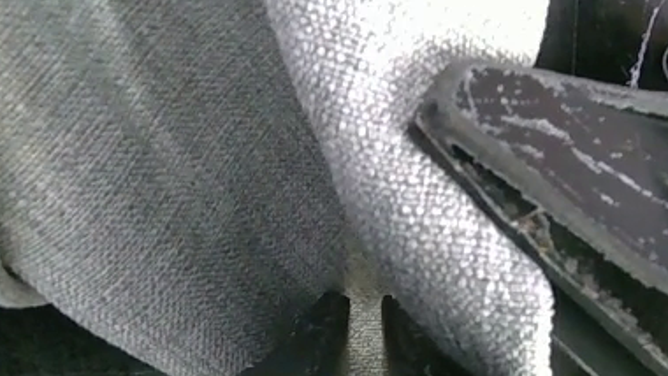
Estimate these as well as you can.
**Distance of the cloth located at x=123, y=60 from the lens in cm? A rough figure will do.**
around 11 cm

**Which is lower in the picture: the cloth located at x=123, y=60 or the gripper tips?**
the gripper tips

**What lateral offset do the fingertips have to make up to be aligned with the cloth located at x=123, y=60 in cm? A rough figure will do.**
4 cm to the left

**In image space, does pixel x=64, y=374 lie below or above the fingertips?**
below

